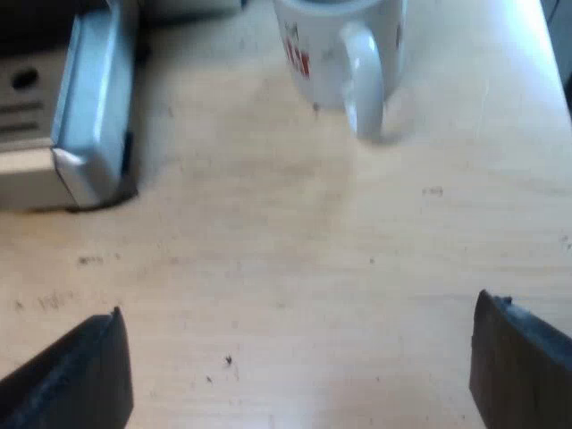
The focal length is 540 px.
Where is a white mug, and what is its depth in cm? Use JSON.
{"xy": [342, 44], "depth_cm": 32.3}
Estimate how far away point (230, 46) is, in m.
0.435
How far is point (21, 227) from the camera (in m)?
0.386
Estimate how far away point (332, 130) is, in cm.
38.5
